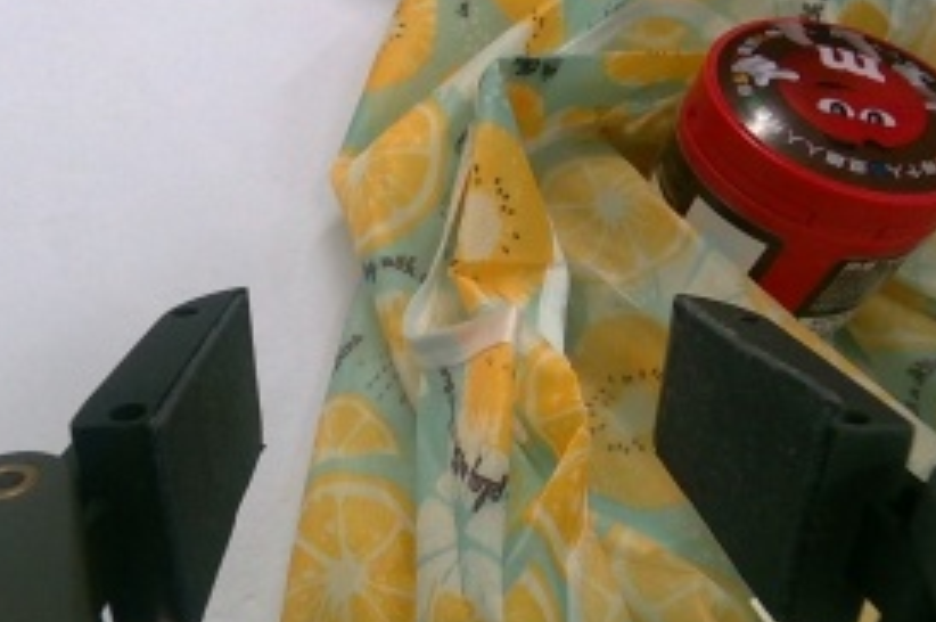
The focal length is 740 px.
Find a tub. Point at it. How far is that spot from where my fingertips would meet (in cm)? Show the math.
Where the fingertips would meet: at (442, 333), depth ≈ 10.8 cm
Tub: at (828, 145), depth ≈ 15.3 cm
Ahead = object depth − fingertip depth = 15.3 − 10.8 = 4.5 cm
Right of the fingertips ≈ 8.2 cm
Down from the fingertips ≈ -4.1 cm
Distance = √(ahead² + right² + down²) = √(4.5² + 8.2² + (-4.1)²) = 10.2 cm
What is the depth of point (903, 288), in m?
0.209
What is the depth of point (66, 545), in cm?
6.4
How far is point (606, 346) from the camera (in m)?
0.179
